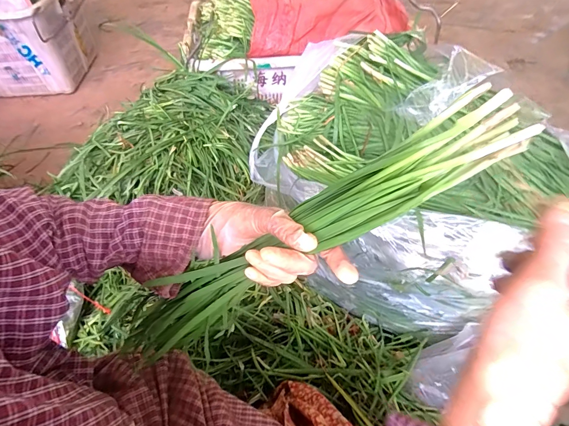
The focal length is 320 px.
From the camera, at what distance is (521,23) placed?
1.779 metres

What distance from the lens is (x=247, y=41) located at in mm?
854

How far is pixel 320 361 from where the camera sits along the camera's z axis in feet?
2.119

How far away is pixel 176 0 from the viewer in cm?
207.2

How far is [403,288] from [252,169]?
1.168 feet

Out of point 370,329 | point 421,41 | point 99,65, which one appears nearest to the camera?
point 421,41

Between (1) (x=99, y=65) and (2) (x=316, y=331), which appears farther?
(1) (x=99, y=65)

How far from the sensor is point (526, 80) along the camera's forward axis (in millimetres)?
1543

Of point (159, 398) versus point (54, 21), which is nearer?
point (159, 398)

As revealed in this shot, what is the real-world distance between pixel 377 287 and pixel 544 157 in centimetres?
33.5

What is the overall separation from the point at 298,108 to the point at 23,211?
0.454 meters

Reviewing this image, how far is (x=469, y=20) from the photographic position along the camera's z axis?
1907 millimetres

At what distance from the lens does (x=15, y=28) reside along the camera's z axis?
44.20 inches

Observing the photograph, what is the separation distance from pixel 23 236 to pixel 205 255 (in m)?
0.172

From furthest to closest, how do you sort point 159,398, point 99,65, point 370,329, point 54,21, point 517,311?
point 99,65 > point 54,21 > point 370,329 > point 159,398 > point 517,311

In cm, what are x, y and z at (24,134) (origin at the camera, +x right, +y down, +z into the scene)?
(-106.8, -32.5, 123.7)

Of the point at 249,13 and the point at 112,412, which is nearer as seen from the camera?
the point at 112,412

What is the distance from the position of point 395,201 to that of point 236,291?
0.179m

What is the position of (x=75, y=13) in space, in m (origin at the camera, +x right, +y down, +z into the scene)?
(-0.905, -0.864, 1.323)

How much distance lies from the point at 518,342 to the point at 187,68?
34.77 inches

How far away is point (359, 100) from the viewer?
593 mm

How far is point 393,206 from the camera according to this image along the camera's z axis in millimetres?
272

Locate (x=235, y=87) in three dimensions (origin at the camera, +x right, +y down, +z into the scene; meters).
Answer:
(-0.142, -0.356, 0.902)
